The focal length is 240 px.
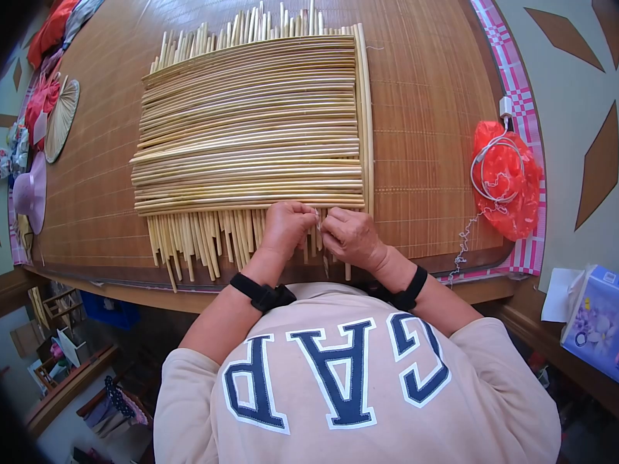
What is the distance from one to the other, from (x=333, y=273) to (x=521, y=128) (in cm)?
56.6

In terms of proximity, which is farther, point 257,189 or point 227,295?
point 257,189

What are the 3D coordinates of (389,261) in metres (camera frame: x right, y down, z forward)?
(0.123, 0.046, 0.351)

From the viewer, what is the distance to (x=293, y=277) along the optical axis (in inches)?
17.67

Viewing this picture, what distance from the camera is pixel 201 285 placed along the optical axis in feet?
1.513

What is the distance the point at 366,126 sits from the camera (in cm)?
39.1

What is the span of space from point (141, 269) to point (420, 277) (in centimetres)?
58.9

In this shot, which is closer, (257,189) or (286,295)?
(286,295)

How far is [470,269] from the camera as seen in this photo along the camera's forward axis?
1.413 ft

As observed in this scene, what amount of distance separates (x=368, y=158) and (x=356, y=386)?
35.7 cm

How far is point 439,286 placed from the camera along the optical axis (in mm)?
333

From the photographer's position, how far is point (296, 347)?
0.665 feet

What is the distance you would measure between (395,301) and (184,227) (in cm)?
42.0

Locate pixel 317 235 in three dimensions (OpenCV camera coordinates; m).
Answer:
(0.014, 0.006, 0.424)

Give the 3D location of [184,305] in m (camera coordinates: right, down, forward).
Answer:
(-0.293, 0.168, 0.479)

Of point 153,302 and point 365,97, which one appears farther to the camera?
point 153,302

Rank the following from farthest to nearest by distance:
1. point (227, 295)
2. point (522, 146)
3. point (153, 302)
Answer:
point (153, 302)
point (522, 146)
point (227, 295)

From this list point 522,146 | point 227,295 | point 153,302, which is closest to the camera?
point 227,295

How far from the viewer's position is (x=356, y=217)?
0.352 metres

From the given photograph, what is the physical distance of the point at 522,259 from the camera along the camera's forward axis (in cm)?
40.3

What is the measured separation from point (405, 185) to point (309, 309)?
28.8cm

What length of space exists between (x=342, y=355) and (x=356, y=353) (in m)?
0.013

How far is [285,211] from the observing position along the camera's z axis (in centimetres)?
35.6
